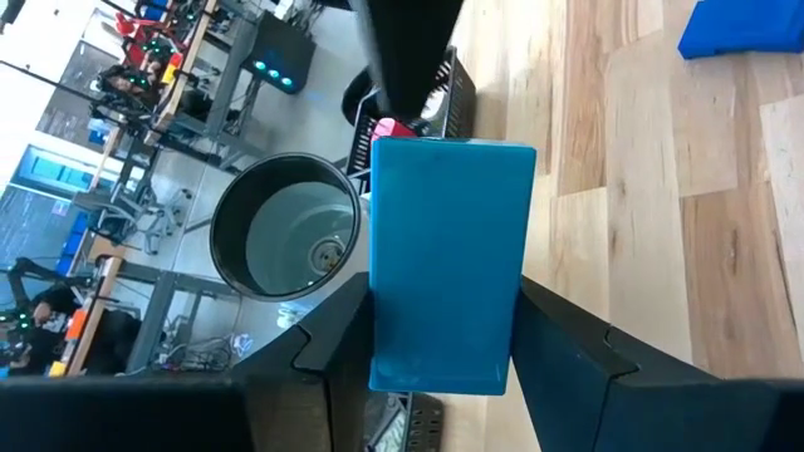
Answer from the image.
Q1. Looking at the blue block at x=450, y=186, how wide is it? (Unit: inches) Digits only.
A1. 1.3

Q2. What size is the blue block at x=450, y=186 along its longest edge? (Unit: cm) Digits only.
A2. 5.7

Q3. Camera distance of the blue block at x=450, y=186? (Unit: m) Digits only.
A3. 0.084

